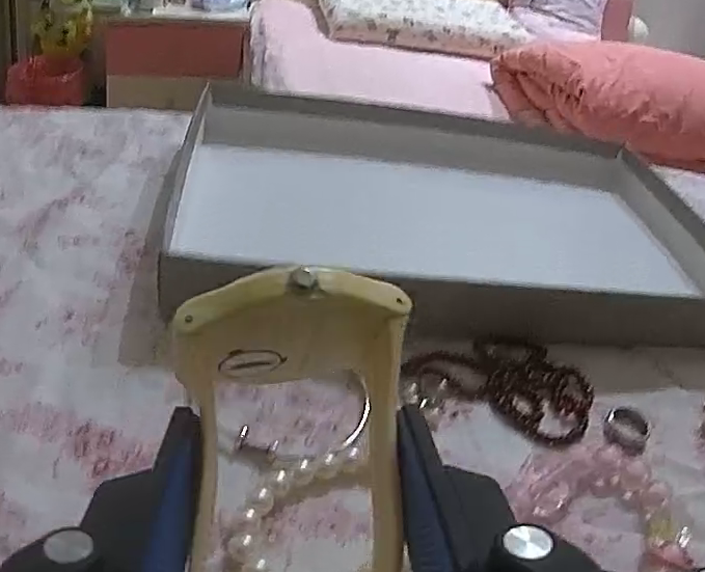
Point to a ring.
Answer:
[626,426]

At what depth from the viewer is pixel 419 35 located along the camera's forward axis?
1799mm

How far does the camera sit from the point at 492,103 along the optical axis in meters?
1.558

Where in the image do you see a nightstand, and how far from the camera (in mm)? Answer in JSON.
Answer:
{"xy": [178, 50], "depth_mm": 1839}

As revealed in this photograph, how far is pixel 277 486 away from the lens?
21.3cm

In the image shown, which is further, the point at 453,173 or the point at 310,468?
the point at 453,173

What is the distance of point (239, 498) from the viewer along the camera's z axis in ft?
0.673

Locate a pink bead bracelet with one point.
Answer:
(603, 475)

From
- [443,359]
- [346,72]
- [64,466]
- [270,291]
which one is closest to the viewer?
[270,291]

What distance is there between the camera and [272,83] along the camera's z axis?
4.784 feet

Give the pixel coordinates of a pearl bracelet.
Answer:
[302, 569]

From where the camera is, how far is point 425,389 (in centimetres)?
26.1

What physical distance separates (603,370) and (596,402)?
25 mm

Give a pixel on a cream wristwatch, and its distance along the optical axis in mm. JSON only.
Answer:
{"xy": [292, 320], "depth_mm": 121}

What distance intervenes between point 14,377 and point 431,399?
0.169m

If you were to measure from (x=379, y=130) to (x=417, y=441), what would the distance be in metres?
0.364

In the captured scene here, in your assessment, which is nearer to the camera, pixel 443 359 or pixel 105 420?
pixel 105 420

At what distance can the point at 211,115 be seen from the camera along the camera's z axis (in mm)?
418

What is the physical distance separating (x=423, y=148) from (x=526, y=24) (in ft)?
6.063

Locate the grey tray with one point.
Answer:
(198, 174)

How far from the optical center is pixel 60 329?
253 mm

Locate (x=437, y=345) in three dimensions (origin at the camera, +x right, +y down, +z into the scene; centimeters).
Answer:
(3.9, 2.7, 28.7)

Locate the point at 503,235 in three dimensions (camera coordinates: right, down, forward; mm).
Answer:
(92, -31, 383)
